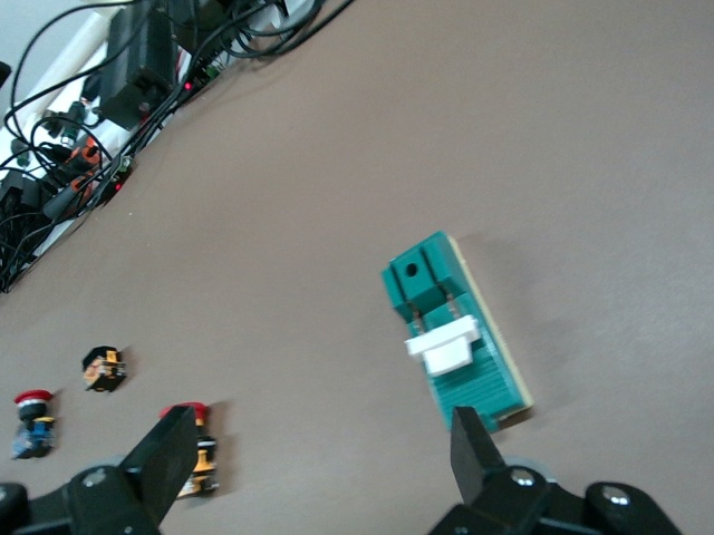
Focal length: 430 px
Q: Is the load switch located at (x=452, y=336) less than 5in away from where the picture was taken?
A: no
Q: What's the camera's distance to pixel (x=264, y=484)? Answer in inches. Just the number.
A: 13.1
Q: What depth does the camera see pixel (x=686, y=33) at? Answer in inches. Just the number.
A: 10.1
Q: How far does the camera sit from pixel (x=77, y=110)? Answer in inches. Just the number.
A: 33.2
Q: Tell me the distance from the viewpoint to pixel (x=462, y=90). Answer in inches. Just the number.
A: 13.4
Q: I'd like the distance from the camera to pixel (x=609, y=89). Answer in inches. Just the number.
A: 10.8
